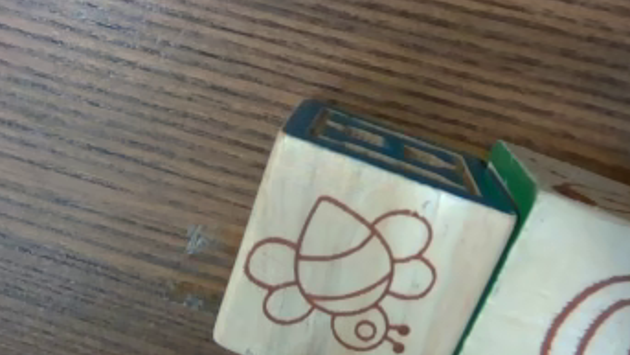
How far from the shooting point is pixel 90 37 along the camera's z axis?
0.327 feet

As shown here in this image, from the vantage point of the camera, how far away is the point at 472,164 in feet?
0.297

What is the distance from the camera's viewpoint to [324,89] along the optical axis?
0.320ft

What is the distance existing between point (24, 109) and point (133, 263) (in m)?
0.034

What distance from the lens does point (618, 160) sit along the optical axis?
0.313 ft

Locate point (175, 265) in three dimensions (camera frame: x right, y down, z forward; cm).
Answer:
(-2.6, 1.6, 10.9)

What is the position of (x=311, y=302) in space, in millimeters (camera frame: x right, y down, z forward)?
(-1, 15, 74)

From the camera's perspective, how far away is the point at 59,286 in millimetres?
114

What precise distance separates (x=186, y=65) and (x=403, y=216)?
0.049m

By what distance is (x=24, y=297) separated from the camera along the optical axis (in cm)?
11.5

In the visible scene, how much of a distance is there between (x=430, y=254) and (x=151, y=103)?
0.185ft

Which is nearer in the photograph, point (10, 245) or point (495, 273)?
point (495, 273)

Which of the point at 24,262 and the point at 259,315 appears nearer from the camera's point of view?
the point at 259,315

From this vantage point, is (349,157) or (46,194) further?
(46,194)

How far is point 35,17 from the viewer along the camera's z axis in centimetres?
10.0

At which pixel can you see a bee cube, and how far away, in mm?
(359, 274), 73 mm

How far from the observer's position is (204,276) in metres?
0.109

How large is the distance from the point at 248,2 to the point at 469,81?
37 millimetres
